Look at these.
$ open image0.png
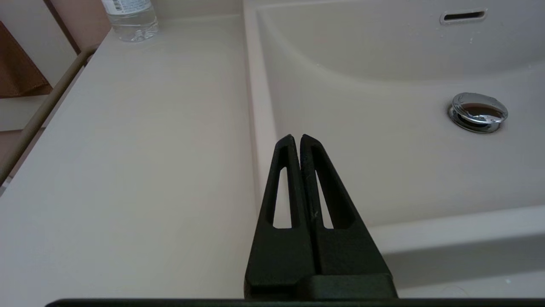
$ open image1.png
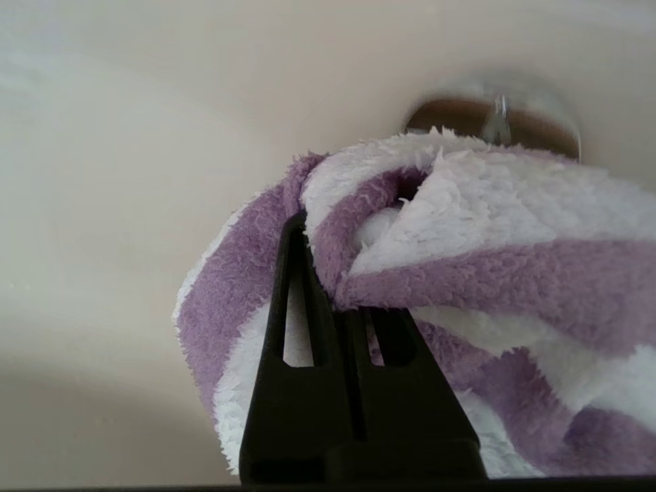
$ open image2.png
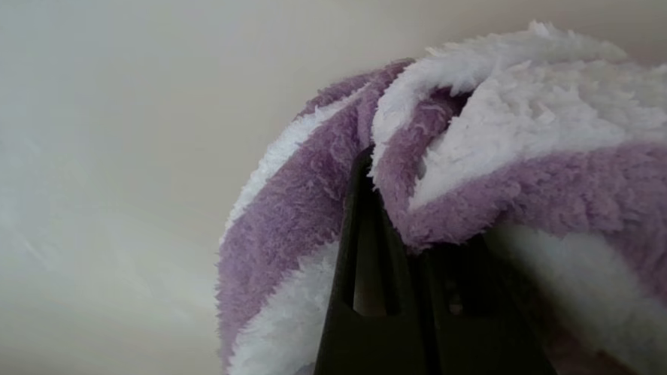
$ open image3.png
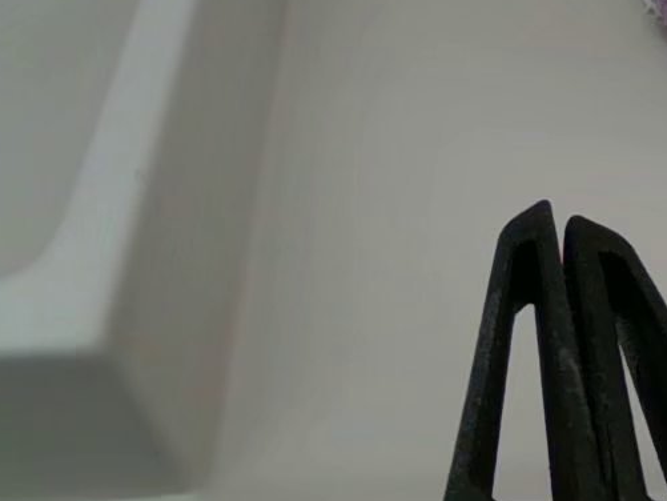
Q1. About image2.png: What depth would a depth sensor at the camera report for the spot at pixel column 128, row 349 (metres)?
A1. Depth: 0.194 m.

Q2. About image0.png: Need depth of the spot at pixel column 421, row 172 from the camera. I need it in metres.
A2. Roughly 0.317 m from the viewpoint.

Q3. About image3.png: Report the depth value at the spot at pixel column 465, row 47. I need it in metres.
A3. The camera is 0.303 m from the spot at pixel column 465, row 47.

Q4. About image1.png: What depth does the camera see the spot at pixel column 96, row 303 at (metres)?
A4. 0.232 m from the camera.

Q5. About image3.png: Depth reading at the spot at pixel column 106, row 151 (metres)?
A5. It's 0.208 m away.

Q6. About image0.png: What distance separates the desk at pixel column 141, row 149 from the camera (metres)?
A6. 0.284 m from the camera.

